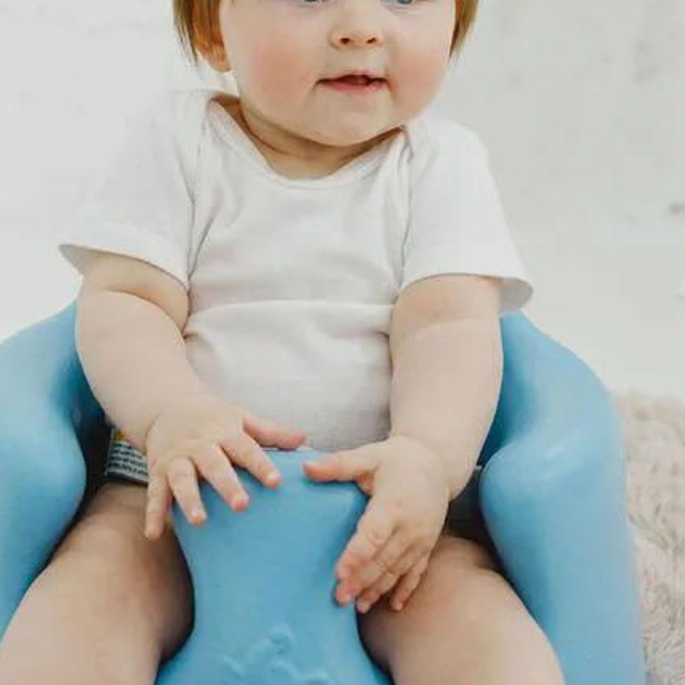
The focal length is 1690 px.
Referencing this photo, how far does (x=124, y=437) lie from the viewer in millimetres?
1061

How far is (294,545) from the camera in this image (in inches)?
36.8

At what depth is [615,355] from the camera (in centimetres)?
211

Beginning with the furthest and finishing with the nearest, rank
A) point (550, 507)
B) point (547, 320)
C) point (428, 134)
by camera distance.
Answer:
point (547, 320), point (428, 134), point (550, 507)

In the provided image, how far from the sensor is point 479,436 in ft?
3.35

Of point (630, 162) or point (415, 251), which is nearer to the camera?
point (415, 251)

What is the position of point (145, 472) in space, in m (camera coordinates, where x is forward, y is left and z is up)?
(1.08, 0.13, -0.08)

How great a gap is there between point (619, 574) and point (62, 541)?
0.34m

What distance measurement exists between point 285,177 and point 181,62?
120 cm

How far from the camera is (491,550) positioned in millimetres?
1056

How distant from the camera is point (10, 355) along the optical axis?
1134mm

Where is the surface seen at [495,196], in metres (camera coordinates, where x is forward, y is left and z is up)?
(1.15, -0.10, 0.10)

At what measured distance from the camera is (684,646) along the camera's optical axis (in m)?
1.21

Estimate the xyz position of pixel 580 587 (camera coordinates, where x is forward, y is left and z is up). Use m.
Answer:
(1.01, -0.14, -0.15)

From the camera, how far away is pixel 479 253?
3.59ft

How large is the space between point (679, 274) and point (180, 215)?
128 centimetres

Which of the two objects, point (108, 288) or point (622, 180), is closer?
point (108, 288)

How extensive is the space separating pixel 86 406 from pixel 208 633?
0.27 meters

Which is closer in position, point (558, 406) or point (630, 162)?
point (558, 406)

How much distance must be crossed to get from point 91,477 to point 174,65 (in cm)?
121

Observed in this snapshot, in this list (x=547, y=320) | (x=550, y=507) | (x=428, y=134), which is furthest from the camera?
(x=547, y=320)

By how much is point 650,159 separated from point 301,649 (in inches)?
60.9

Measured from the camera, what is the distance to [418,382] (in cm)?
103
